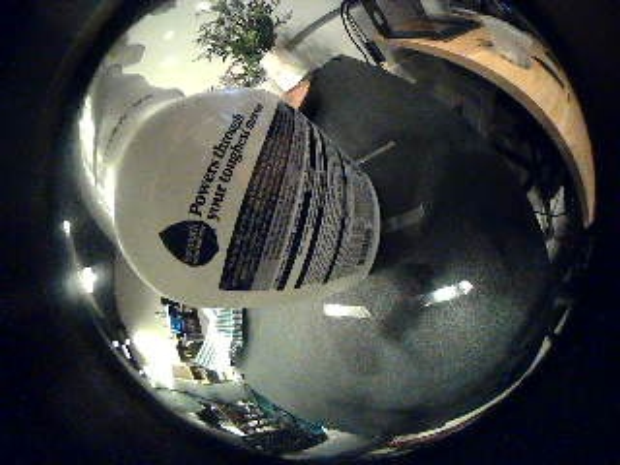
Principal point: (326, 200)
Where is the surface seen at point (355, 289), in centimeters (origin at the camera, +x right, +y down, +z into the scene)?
(2.2, 8.1, 11.2)

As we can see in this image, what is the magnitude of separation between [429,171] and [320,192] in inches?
4.07

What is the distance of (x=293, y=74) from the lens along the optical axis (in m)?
0.324

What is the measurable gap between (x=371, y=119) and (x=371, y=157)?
0.212 ft

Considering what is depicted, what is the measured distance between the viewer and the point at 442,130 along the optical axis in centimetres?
11.1

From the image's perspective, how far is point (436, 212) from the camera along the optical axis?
0.096m

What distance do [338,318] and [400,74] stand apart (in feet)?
2.777

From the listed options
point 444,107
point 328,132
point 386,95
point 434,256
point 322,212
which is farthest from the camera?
point 328,132

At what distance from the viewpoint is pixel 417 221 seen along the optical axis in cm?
10.3

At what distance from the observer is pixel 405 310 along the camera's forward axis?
3.23 inches

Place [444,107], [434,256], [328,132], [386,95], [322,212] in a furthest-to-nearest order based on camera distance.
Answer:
[328,132] → [386,95] → [444,107] → [434,256] → [322,212]

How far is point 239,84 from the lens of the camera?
0.314 m

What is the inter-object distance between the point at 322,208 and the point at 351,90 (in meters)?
0.270

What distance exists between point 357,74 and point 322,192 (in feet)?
1.058

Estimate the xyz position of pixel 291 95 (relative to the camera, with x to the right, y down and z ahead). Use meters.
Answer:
(-0.105, -0.271, 0.337)

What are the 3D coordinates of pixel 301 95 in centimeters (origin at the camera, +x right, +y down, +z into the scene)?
(-6.8, -23.4, 29.4)

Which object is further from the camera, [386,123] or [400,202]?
[386,123]

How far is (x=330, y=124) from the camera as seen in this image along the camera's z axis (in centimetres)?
22.7

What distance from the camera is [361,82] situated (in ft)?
0.743

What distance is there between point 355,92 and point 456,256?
0.275 meters

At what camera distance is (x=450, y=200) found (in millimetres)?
92

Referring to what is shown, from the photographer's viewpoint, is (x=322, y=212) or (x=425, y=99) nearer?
(x=322, y=212)

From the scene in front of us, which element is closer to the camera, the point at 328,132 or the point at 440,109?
the point at 440,109
